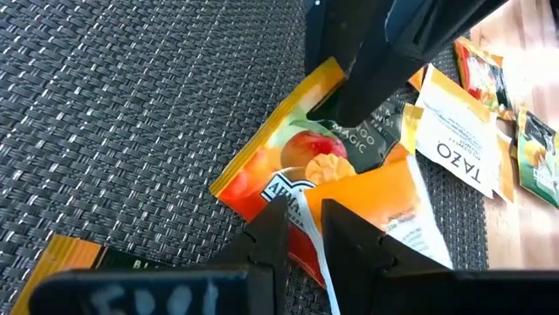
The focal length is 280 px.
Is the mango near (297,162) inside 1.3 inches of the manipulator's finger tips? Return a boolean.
True
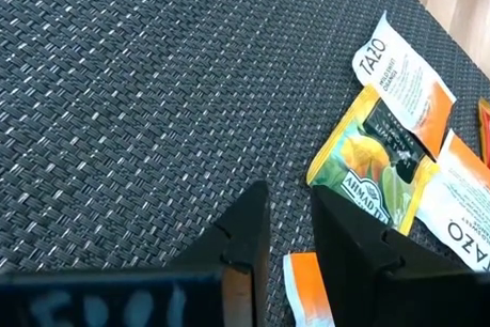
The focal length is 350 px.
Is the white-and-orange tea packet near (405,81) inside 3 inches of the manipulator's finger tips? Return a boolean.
False
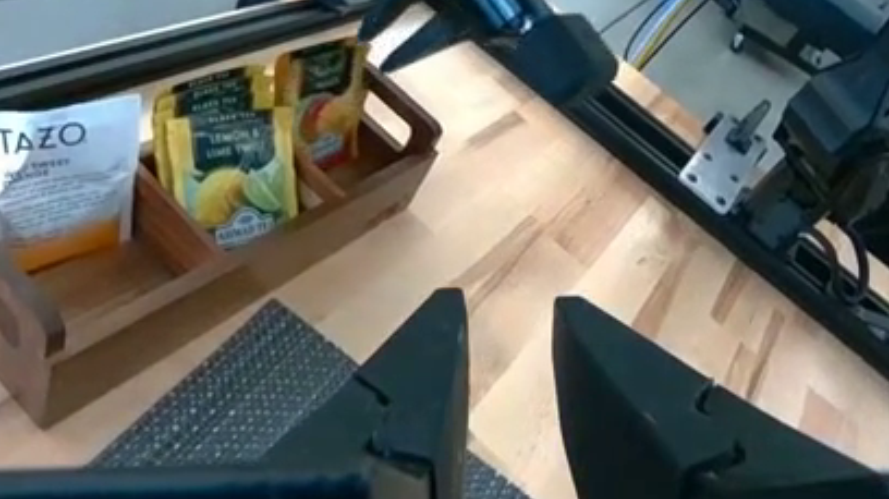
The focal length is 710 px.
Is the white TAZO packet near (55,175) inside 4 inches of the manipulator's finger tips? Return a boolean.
False
